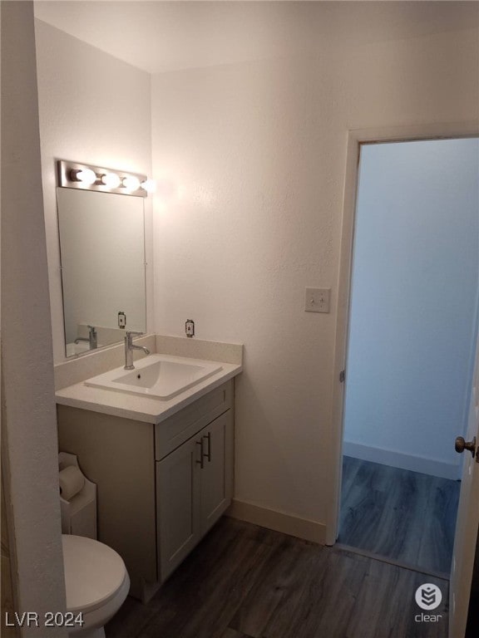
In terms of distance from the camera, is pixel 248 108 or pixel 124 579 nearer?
pixel 124 579

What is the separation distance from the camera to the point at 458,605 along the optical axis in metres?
1.54

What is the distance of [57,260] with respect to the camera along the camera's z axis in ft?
7.05

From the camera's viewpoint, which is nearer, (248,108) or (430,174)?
(248,108)

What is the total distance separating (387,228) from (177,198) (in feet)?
4.67

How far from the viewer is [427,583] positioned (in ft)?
7.34

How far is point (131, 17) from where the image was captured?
1854mm

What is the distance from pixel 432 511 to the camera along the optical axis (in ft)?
9.21

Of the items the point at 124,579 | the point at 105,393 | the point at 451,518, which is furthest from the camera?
the point at 451,518

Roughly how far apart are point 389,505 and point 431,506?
0.82 ft

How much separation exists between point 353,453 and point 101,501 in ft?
6.43

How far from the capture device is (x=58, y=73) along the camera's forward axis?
2033mm

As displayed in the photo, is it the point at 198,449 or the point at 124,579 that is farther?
the point at 198,449

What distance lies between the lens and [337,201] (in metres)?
2.24

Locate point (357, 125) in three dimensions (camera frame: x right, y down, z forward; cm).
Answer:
(53, -88, 215)

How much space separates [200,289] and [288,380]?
69 centimetres

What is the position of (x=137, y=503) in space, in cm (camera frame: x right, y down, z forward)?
(-44, 80, 206)

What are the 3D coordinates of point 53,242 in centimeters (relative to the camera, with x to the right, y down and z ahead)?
(-83, -34, 212)

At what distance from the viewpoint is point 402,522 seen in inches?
106

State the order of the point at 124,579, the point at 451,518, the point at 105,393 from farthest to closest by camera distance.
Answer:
the point at 451,518
the point at 105,393
the point at 124,579

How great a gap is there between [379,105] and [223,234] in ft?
3.15

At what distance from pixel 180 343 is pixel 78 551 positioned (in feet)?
4.10

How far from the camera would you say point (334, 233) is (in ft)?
7.45
